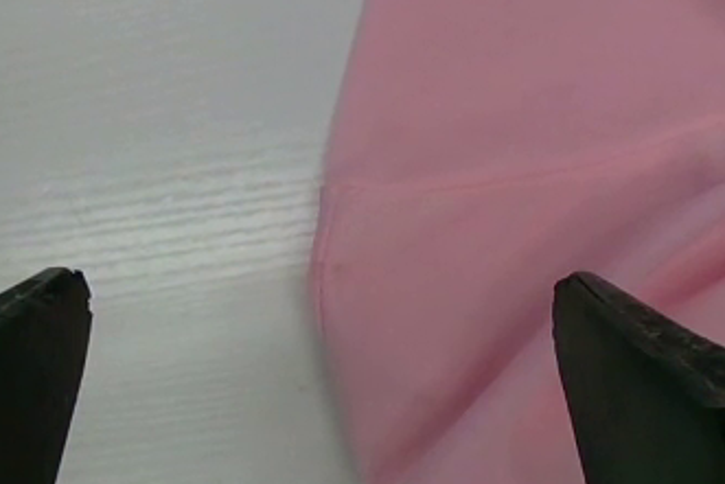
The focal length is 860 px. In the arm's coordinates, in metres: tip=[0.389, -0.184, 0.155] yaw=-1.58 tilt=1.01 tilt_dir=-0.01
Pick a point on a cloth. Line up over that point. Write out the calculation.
Cloth: pixel (603, 82)
Spot straight below the gripper: (337, 290)
Gap right in the picture ≈ 0.089 m
Gap up in the picture ≈ 0.069 m
Picture right, in the arm's axes = (cos(yaw), sin(yaw)) = (cos(-1.58), sin(-1.58)) = (-0.009, -1.000)
Picture up, in the arm's axes = (-sin(yaw), cos(yaw)) = (1.000, -0.009)
Move = gap right × picture right + gap up × picture up = 0.089 × (-0.009, -1.000) + 0.069 × (1.000, -0.009) = (0.068, -0.090) m
Target = tip + move = (0.389, -0.184) + (0.068, -0.090) = (0.457, -0.274) m
Length of the move = √(0.068² + (-0.090)²) = 0.113 m
Lined up before moving (within 0.02 m)? 0.113 ≥ 0.02, so no
